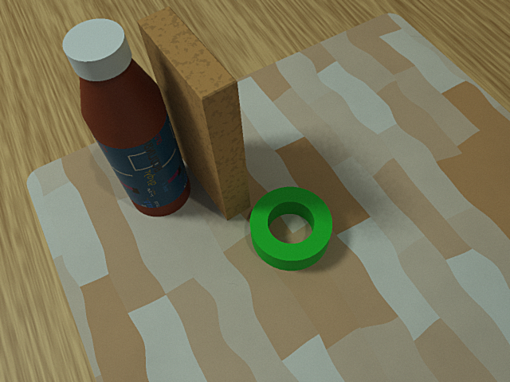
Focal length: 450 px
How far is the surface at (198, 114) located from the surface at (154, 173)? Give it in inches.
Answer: Roughly 2.6 in
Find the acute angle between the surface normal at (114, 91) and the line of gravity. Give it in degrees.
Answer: Roughly 71 degrees
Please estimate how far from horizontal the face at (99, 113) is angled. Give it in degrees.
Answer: Roughly 71 degrees
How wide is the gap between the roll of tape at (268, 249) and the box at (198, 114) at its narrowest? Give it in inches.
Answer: Roughly 0.3 in
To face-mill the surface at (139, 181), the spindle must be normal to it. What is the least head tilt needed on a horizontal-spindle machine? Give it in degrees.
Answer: Roughly 0 degrees
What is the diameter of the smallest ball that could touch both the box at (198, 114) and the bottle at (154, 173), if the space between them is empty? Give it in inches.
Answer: Roughly 0.2 in
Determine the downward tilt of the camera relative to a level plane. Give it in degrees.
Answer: Roughly 60 degrees
